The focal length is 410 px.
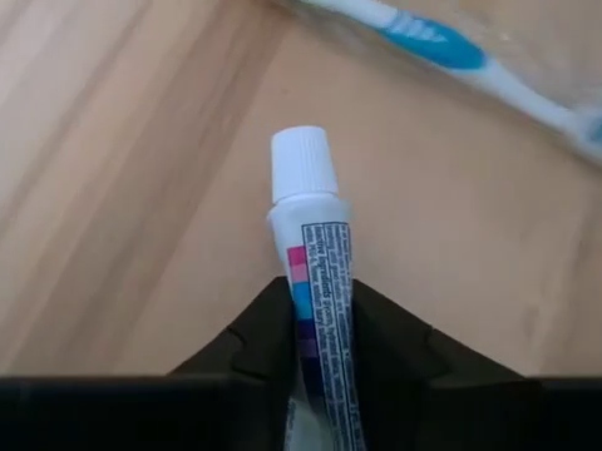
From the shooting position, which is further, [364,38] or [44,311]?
[364,38]

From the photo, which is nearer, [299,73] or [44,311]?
[44,311]

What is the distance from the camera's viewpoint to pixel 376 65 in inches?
5.28

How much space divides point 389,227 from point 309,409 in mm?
56

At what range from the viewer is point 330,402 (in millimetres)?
84

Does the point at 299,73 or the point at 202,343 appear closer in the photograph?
the point at 202,343

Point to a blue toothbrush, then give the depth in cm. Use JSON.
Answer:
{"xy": [467, 57], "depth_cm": 12.6}

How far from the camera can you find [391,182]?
123 millimetres

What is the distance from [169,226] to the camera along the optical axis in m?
0.115

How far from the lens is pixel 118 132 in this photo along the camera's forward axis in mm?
122

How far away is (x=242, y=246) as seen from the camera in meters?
0.115

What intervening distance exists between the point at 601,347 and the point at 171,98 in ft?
0.474

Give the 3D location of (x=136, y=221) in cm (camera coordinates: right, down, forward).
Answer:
(-4.8, -0.1, 11.5)

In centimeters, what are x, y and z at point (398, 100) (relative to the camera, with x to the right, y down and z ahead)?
(3.1, -4.0, 13.1)

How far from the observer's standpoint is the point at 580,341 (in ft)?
0.376

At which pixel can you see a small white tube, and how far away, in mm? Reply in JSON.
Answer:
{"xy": [309, 214], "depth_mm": 90}

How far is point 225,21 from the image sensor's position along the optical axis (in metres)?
0.135

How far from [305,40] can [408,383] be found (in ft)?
0.371

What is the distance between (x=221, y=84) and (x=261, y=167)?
0.103 feet
